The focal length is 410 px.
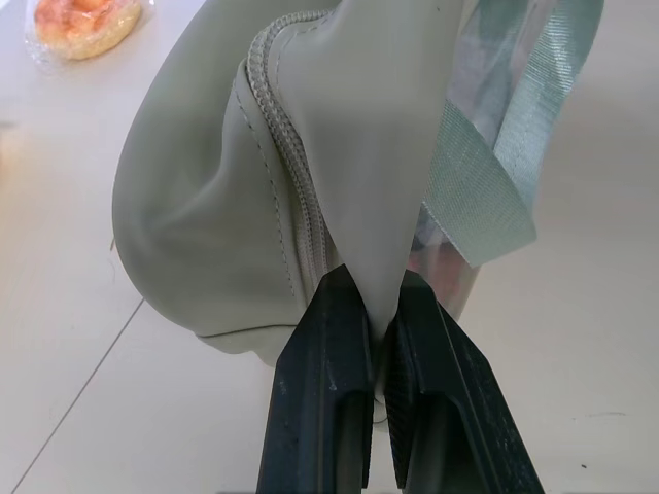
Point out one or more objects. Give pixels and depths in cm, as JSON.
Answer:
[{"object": "zip", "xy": [293, 175], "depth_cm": 8.4}]

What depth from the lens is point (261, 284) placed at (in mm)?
110

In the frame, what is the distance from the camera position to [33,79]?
15.51 inches

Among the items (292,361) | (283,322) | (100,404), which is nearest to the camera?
(292,361)

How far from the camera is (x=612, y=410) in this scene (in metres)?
0.168

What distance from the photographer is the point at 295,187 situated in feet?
0.282

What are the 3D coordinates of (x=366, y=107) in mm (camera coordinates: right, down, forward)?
(6, -24, 68)

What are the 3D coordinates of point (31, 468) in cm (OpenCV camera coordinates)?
(-16.8, 12.4, 22.6)

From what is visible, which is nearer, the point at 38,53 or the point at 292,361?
the point at 292,361

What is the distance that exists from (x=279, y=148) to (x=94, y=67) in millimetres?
398

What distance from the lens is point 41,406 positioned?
0.243 m

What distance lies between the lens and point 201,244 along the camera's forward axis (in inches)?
3.98

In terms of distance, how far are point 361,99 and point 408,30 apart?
0.047ft

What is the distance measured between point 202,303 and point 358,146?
0.230ft

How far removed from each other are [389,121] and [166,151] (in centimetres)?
5.9

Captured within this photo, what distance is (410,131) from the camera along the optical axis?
6.6cm

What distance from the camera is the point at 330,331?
0.065 metres

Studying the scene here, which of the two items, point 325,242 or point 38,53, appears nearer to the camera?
point 325,242
